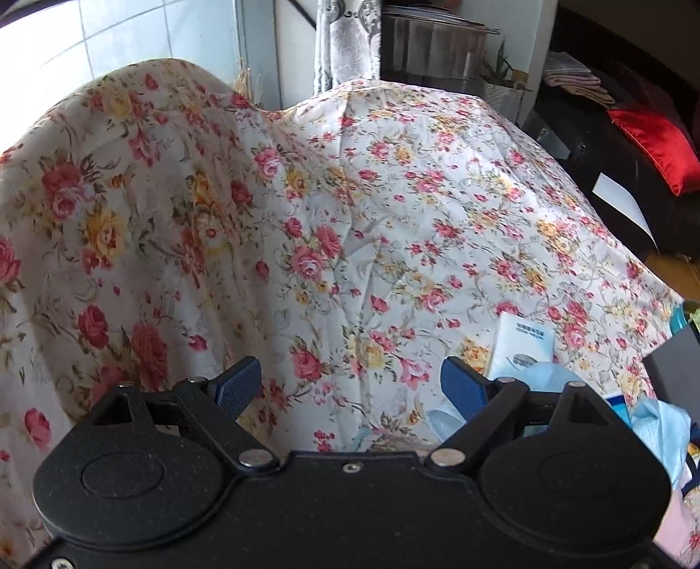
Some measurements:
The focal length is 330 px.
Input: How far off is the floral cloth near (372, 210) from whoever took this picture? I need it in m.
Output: 0.319 m
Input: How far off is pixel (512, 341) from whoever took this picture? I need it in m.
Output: 0.215 m
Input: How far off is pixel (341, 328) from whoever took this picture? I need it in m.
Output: 0.244 m
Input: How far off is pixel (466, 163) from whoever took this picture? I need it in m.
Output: 0.394 m
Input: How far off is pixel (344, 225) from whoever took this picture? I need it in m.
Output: 0.278 m
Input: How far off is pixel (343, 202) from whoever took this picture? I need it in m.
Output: 0.296 m
